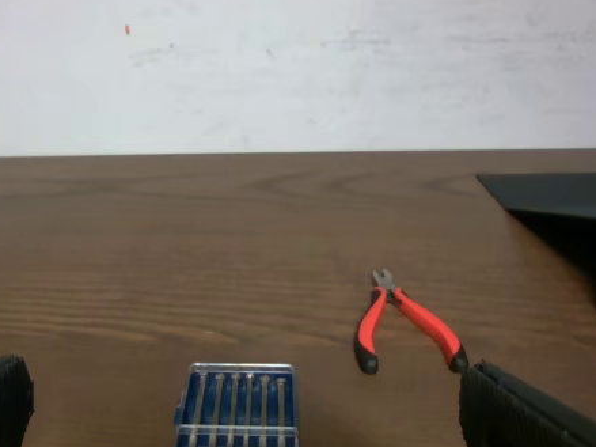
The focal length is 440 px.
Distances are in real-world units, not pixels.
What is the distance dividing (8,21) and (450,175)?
58.7 cm

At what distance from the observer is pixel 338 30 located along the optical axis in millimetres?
540

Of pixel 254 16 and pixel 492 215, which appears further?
pixel 254 16

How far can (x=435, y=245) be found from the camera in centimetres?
43.1

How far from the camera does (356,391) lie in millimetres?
288

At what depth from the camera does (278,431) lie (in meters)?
0.252

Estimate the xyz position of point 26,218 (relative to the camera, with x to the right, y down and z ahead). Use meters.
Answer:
(-0.310, -0.006, 0.470)

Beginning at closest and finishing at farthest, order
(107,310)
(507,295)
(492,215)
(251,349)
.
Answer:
(251,349) < (107,310) < (507,295) < (492,215)

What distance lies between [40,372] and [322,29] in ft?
1.541

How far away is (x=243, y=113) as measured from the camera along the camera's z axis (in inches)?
23.22

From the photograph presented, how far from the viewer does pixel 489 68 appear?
56.6 cm

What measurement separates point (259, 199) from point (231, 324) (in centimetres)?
20.2

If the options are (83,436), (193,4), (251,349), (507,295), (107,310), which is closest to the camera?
(83,436)

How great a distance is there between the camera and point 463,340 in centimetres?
33.0

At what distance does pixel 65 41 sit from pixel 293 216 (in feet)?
1.236

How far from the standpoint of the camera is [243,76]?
565mm

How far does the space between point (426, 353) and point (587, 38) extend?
45.5cm

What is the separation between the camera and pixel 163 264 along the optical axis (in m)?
0.400

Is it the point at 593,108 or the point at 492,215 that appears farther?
the point at 593,108

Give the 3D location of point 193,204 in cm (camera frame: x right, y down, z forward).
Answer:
(-12.1, -2.2, 49.6)

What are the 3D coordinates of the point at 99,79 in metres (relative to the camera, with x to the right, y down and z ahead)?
(-0.265, -0.192, 0.563)

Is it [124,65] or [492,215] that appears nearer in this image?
[492,215]

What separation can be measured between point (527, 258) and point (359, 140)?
0.893 feet
